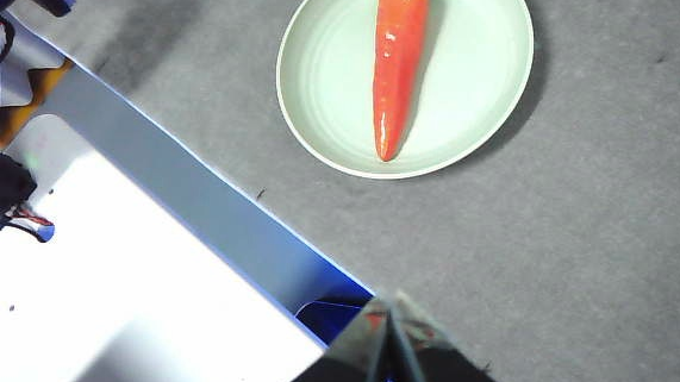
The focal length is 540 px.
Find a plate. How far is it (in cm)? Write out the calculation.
Pixel: (474, 68)
Edges: (280, 102), (531, 29)
Size in the image = √((531 - 280)² + (102 - 29)²) = 261 px
Physical size ≈ 19.7 cm
Distance from the camera = focal length · physical size / size in the image = 540 · 19.7 / 261 = 40.8 cm
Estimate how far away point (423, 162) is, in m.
0.396
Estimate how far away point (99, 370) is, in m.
0.419
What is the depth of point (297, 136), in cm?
41.0
